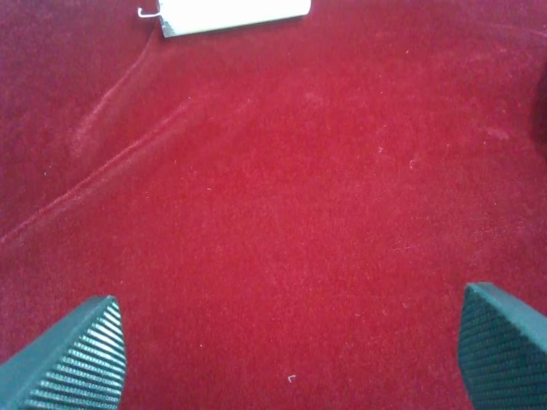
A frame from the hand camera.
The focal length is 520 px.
Which is more close to camera, the surface at column 355, row 266 or the surface at column 353, row 63? -> That would be the surface at column 355, row 266.
distance camera the surface at column 356, row 145
In inches, please. -> Somewhere near 19.0 inches.
What's the depth to the surface at column 165, row 221 (inches)? -> About 16.9 inches from the camera.
